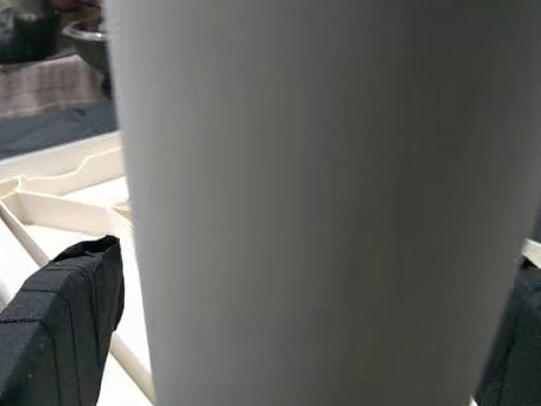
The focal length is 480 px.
The distance between the lens and the point at [377, 139] is 6 cm.
The point at [26, 316] sits 7 cm from the camera.
Relative to the camera, the point at [60, 230] sits at a depth of 40 cm.
Seen from the camera, the point at [363, 236] lies at a depth of 6 cm.
